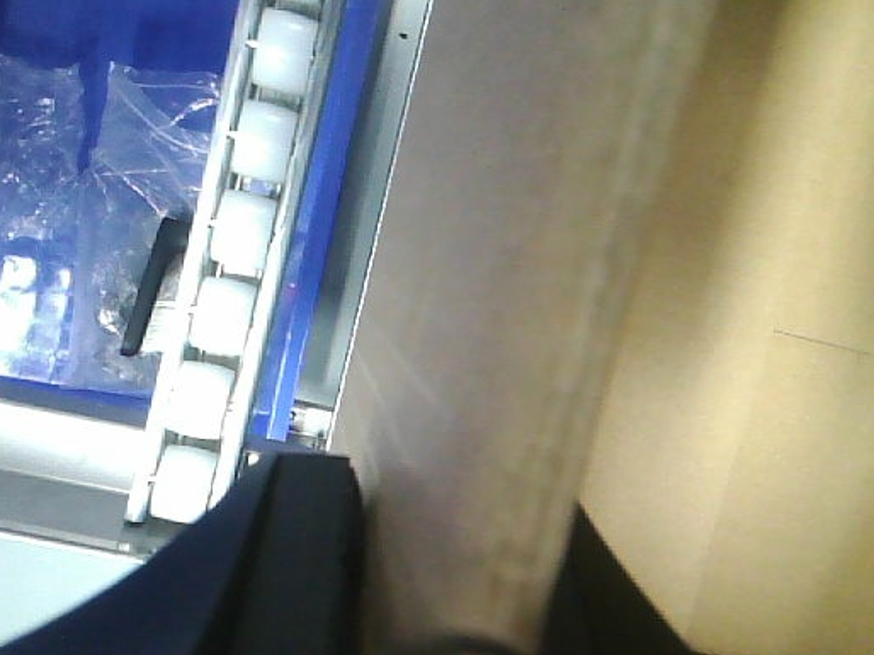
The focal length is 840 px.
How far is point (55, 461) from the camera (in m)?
0.357
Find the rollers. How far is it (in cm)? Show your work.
Position in the image: (232, 225)
Edges: (231, 275), (249, 197)
Size in pixels = √((249 − 231)² + (275 − 197)²) = 80 px
True size ≈ 3.3 cm
Distance = focal length × true size / size in pixels = 840 × 3.3 / 80 = 34.6 cm
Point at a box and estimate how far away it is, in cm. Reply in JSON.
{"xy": [500, 310], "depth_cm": 7.6}
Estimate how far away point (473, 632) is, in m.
0.073
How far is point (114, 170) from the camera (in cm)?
84.2
